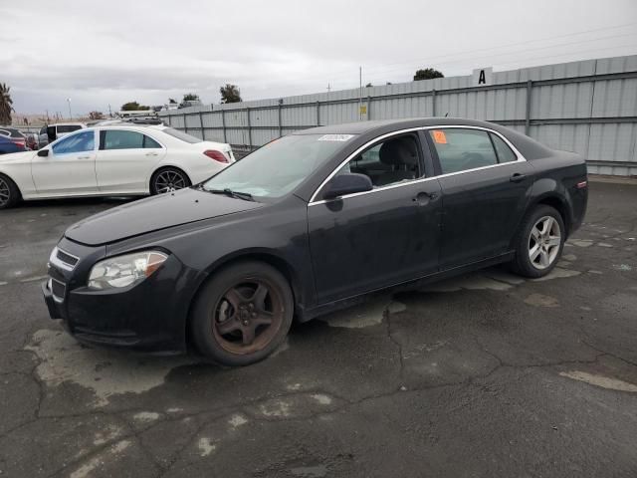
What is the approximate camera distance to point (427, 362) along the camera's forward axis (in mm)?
3242

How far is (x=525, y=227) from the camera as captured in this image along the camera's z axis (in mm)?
4512

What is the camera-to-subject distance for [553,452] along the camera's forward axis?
2359 mm

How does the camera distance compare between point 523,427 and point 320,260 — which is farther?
point 320,260

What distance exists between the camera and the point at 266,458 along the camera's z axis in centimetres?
237

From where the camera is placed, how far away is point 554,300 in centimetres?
425

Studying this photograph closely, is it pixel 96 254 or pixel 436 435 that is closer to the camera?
pixel 436 435

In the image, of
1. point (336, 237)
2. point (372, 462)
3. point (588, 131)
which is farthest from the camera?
point (588, 131)

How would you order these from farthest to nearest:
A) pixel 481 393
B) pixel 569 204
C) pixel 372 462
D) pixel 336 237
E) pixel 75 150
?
pixel 75 150 → pixel 569 204 → pixel 336 237 → pixel 481 393 → pixel 372 462

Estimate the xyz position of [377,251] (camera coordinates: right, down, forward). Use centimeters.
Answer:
(43, 9, 362)

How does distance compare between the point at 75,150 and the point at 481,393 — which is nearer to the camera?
the point at 481,393

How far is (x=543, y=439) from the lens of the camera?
245 cm

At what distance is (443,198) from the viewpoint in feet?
12.8

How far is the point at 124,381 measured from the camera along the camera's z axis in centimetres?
310

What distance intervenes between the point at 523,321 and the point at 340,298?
4.84 ft

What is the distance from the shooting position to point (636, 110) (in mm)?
10758

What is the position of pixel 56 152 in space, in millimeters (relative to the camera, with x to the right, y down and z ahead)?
(-4868, -1598, 9219)

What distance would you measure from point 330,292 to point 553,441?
1617mm

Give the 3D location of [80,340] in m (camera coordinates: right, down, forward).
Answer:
(-1.46, 0.62, 3.04)

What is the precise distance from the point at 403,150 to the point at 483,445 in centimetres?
235

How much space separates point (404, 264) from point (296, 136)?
1.54m

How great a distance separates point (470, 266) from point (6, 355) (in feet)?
11.8

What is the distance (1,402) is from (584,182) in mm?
5185
